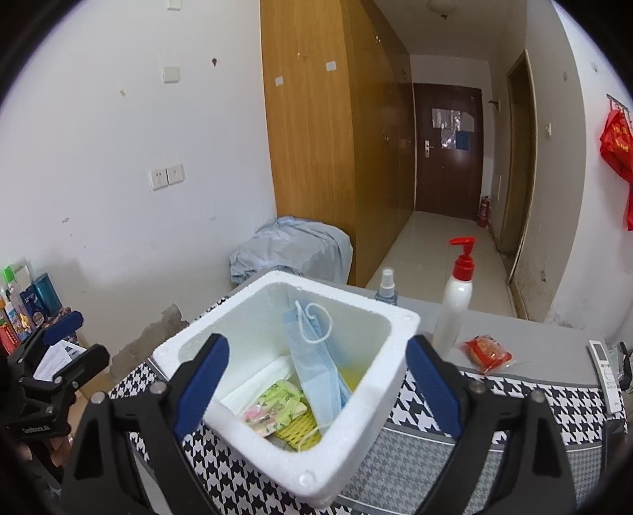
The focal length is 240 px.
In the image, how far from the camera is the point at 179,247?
106.8cm

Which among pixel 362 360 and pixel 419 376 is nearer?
pixel 419 376

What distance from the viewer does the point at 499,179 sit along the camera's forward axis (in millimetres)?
2256

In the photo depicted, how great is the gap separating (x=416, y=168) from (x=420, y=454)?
3.768 metres

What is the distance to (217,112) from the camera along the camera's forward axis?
3.395ft

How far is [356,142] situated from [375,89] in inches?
24.87

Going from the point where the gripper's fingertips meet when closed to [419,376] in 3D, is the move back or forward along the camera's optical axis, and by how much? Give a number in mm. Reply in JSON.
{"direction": "back", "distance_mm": 42}

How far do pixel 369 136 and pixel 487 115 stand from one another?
2.616 meters

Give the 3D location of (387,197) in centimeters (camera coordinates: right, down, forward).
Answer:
(62.9, -63.9, 202.0)

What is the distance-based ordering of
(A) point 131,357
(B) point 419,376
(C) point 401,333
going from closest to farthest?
(B) point 419,376 → (C) point 401,333 → (A) point 131,357

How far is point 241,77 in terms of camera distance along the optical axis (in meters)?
1.067

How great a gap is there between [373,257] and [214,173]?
1.324 meters

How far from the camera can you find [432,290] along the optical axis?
5.767 ft

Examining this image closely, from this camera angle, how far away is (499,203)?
229.0 centimetres

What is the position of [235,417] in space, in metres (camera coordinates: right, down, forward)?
(-0.051, 0.093, 0.126)

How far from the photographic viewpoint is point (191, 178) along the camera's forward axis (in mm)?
1039

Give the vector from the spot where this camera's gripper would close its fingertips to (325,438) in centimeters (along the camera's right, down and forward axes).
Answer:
(0.4, 5.9, -1.5)

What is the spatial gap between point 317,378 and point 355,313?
0.088 meters

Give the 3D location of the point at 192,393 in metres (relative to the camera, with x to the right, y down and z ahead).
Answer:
(-0.044, 0.043, 0.069)

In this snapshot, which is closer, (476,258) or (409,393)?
(409,393)

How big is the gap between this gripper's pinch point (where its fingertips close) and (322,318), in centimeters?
12.7

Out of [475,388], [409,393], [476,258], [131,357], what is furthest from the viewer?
[476,258]

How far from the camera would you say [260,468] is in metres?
0.097

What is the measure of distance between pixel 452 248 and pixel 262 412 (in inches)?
105.56

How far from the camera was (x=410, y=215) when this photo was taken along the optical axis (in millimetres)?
3340

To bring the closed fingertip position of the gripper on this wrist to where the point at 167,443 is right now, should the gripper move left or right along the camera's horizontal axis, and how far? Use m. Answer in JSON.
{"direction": "left", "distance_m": 0.042}

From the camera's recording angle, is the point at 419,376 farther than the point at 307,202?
No
